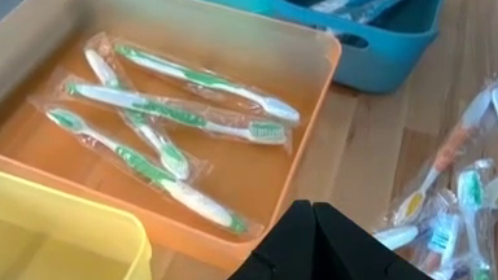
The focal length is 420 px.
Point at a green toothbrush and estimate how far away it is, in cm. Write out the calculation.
Position in the image: (265, 132)
Opposite edges: (67, 90), (286, 137)
Size in pixels = √((286 − 67)² + (137 − 90)²) = 224 px
True size ≈ 18.8 cm
Depth = focal length × true size ÷ size in pixels = 420 × 18.8 ÷ 224 = 35.2 cm
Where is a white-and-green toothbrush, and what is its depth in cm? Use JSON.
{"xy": [173, 158], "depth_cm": 31.3}
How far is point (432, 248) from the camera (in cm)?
27.4
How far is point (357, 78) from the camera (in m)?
0.357
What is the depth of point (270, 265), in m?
0.071
